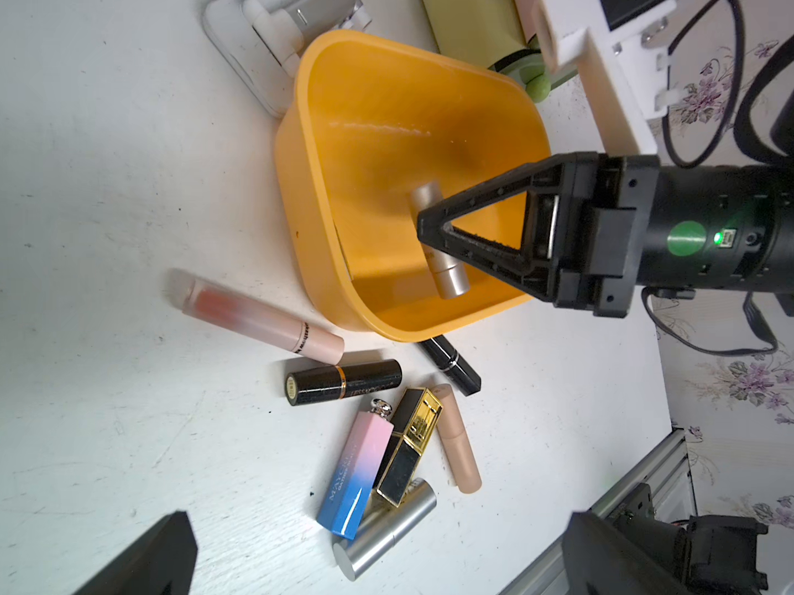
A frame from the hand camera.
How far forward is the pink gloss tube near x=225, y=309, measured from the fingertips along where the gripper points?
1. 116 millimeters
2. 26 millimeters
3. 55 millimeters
1

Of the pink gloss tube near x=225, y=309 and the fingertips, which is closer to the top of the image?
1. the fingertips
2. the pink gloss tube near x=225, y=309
2

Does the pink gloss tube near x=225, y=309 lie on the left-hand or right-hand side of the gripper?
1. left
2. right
1

